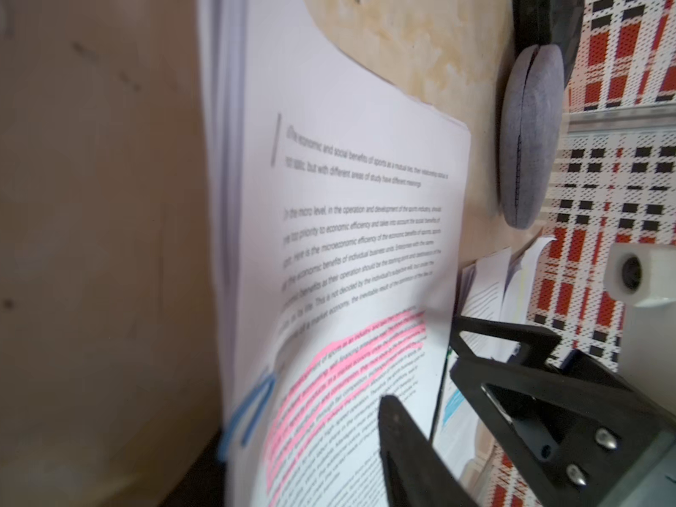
Straight-line distance, the blue paperclip at column 254, row 404 to the surface at column 622, row 154: 89.3 cm.
Checking the blue paperclip at column 254, row 404 against the surface at column 64, row 432, the one with less depth is the surface at column 64, row 432.
The scene depth at the surface at column 11, row 485 is 5.1 cm.
Of the surface at column 622, row 154 and the surface at column 203, row 296, the more distant from the viewpoint is the surface at column 622, row 154.
The z-distance from the camera to the surface at column 231, row 280 is 7.9 cm.
The surface at column 460, row 257 lies at roughly 24.1 cm from the camera.
Relative to the camera, the surface at column 586, row 37 sits at a depth of 50.1 cm.
